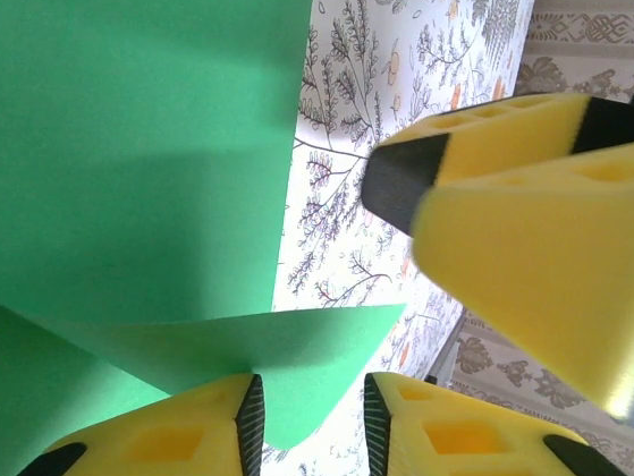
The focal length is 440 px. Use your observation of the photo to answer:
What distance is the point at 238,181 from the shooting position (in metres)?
0.12

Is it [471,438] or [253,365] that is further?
[253,365]

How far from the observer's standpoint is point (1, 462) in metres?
0.08

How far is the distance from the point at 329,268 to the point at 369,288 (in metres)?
0.06

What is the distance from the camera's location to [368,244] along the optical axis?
219 millimetres

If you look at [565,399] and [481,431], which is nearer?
[481,431]

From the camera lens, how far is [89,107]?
0.242 feet

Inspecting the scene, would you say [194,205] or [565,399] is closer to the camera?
[194,205]

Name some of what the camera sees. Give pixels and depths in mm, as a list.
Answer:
- paper [108,127]: 78 mm

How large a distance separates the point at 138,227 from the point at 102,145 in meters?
0.02

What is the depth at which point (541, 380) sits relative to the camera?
0.66 m

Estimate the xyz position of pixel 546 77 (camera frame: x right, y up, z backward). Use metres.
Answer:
(0.300, 0.210, -0.578)

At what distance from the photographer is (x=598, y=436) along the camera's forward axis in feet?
1.98

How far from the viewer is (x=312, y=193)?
15.4cm

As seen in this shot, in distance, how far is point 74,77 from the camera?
0.07 meters

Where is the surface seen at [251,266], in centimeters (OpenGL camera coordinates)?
(-2.0, -0.9, -13.1)

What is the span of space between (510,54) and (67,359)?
1.662 feet

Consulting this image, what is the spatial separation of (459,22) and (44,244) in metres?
0.27
